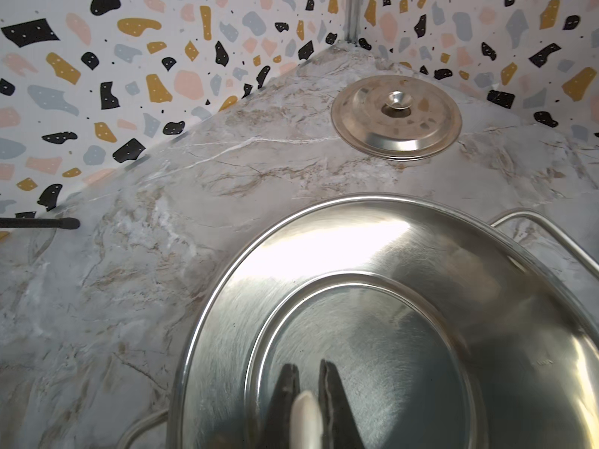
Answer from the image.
<question>i need the depth for pixel (x=146, y=35)
Measure in millimetres. Digits only.</question>
<answer>445</answer>
<question>From the camera's point of view, how much farther is pixel (x=224, y=136) than pixel (x=51, y=283) (millimetres)? Digits only.</question>
<answer>146</answer>
<question>In three-dimensional space, how far apart are pixel (x=104, y=335) and pixel (x=97, y=16) (millimetres)? Digits only.</question>
<answer>431</answer>
<question>Distance of pixel (x=479, y=434) from the lens (millimetres)? Digits only.</question>
<answer>240</answer>
<question>What's the depth to pixel (x=97, y=16) (millimetres)? Digits only.</question>
<answer>397</answer>
<question>How far away does pixel (x=208, y=144) sit from the point where this was shot (millimetres)? Digits only.</question>
<answer>518</answer>
